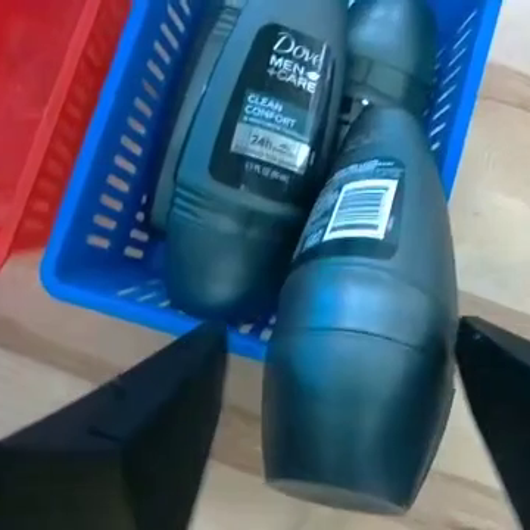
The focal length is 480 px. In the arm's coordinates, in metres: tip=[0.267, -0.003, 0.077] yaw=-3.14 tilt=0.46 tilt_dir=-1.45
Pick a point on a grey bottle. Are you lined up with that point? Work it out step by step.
Grey bottle: pixel (361, 296)
Going straight down, the gripper lands at: (352, 346)
Offset right in the image ≈ 0.002 m
Offset up in the image ≈ 0.011 m
Image right, in the arm's axes = (cos(yaw), sin(yaw)) = (cos(-3.14), sin(-3.14)) = (-1.000, -0.002)
Image up, in the arm's axes = (-sin(yaw), cos(yaw)) = (0.002, -1.000)
Move = offset right × image right + offset up × image up = 0.002 × (-1.000, -0.002) + 0.011 × (0.002, -1.000) = (-0.002, -0.011) m
Target = tip + move = (0.267, -0.003) + (-0.002, -0.011) = (0.265, -0.014) m
Distance to move = √((-0.002)² + (-0.011)²) = 0.011 m
Lined up (within 0.02 m)? 0.011 < 0.02, so yes
